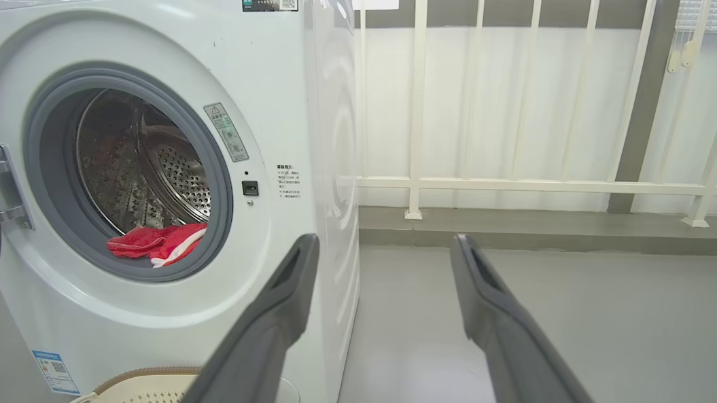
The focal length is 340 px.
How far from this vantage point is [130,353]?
609mm

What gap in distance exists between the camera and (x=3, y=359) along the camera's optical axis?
0.828m

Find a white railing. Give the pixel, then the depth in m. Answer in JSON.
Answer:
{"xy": [550, 184], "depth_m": 1.348}

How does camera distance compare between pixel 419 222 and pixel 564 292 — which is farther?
pixel 419 222

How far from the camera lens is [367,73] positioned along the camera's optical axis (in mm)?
1403

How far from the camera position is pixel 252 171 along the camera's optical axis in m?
0.486

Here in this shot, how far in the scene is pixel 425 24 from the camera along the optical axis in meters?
1.257

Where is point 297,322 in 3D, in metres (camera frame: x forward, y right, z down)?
(0.086, -0.016, 0.032)

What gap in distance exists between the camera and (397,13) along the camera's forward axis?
4.339 feet

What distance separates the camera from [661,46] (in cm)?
115.0

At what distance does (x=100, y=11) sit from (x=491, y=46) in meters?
1.273

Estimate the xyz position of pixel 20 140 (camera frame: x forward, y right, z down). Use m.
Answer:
(0.519, -0.526, -0.095)

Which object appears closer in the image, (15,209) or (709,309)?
(15,209)

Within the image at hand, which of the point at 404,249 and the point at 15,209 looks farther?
the point at 404,249

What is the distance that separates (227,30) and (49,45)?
27.0 cm

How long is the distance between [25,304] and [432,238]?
3.896 ft

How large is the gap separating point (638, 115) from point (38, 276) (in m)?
1.846

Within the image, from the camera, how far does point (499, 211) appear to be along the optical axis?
1527mm
